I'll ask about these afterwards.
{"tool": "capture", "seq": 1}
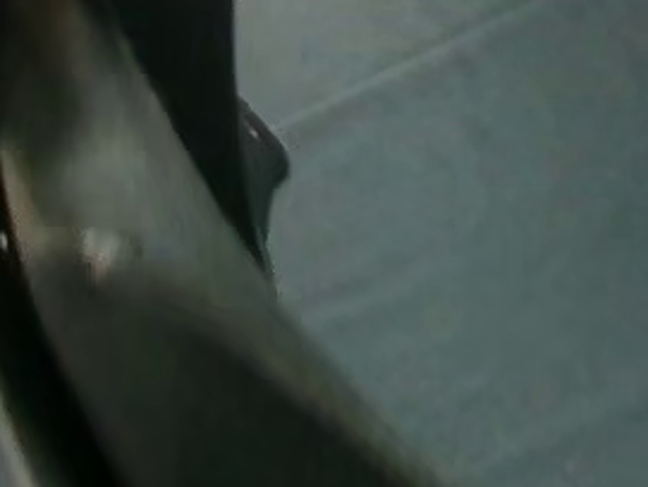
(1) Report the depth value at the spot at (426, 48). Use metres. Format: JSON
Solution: {"estimate_m": 0.615}
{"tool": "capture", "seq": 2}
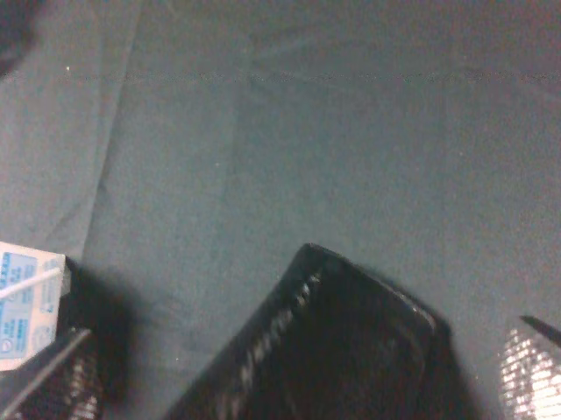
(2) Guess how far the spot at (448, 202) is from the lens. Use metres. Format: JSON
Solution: {"estimate_m": 0.280}
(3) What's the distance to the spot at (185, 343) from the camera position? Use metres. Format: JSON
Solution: {"estimate_m": 0.297}
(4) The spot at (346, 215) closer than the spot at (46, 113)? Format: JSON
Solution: {"estimate": true}
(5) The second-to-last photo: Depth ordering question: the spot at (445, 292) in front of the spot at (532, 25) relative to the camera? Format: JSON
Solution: {"estimate": true}
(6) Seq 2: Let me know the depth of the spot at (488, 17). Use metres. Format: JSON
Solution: {"estimate_m": 0.295}
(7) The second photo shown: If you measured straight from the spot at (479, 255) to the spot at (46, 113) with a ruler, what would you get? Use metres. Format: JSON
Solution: {"estimate_m": 0.280}
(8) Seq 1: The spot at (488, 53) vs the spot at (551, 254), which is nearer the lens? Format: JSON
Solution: {"estimate": "spot at (551, 254)"}
